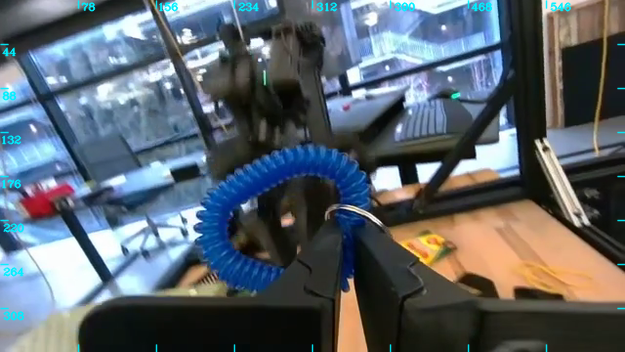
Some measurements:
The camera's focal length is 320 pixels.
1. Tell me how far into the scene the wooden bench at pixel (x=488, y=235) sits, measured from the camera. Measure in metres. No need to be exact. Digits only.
0.5
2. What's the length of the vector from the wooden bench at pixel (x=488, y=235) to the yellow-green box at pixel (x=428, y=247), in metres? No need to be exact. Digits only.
0.1
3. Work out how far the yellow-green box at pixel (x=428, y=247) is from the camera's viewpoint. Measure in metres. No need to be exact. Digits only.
0.5
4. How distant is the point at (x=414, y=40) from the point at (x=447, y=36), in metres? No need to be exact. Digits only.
0.3
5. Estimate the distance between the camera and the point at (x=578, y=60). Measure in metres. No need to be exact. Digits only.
2.6
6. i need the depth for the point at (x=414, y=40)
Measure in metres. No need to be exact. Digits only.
3.0
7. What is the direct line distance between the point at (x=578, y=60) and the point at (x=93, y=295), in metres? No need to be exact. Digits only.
4.3
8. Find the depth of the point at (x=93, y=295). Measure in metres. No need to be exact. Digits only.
2.5
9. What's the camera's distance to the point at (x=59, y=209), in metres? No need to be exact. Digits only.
2.1
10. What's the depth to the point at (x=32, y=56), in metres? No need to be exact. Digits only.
3.1
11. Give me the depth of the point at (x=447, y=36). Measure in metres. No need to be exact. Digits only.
2.9
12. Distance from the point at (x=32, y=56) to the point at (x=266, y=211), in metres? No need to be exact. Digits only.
4.1
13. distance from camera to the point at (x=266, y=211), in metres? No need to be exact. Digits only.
0.3
